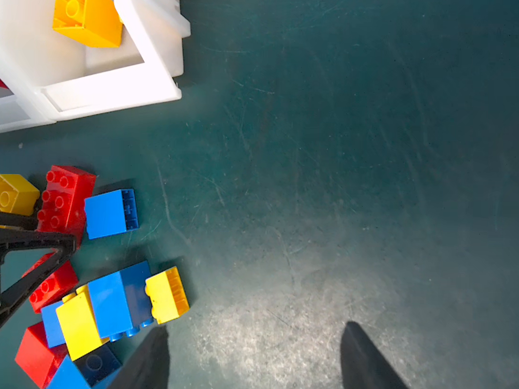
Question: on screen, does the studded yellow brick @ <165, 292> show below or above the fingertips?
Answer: above

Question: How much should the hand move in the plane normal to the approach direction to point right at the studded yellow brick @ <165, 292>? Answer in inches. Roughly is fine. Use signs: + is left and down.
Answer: 2, 4

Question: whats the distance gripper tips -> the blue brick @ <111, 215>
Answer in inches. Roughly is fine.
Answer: 8

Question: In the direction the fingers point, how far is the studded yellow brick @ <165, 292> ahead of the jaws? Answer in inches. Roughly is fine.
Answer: 4

